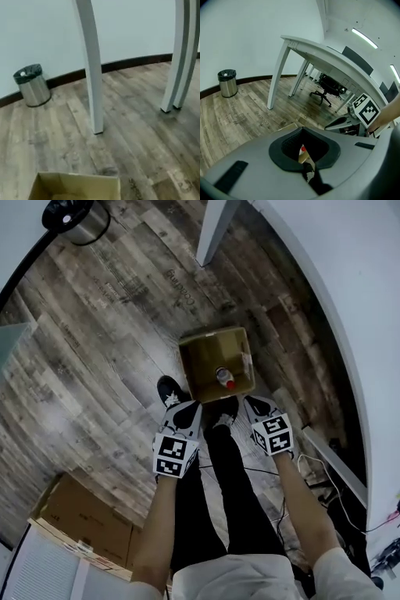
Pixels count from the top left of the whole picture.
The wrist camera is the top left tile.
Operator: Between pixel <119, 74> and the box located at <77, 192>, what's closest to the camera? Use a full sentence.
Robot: Between pixel <119, 74> and the box located at <77, 192>, the lens is nearest to the box located at <77, 192>.
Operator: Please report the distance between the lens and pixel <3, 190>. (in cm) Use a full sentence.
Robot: The distance between the lens and pixel <3, 190> is 39.6 centimetres.
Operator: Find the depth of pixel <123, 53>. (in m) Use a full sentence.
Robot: From where the picture was taken, pixel <123, 53> is about 1.407 metres away.
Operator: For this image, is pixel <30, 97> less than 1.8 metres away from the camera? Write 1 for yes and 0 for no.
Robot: 1
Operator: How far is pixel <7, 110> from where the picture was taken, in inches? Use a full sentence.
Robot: Relative to the camera, pixel <7, 110> sits at a depth of 39.1 inches.
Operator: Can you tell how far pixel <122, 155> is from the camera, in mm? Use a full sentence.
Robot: The range from the camera to pixel <122, 155> is 616 millimetres.
